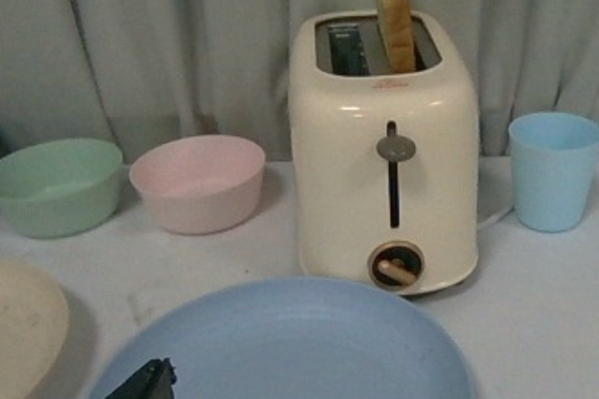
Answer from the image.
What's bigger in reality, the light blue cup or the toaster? the toaster
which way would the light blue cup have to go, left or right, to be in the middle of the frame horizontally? left
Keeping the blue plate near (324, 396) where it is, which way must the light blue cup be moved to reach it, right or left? left
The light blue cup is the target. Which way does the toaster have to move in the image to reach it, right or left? right
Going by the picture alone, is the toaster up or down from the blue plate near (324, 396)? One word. up
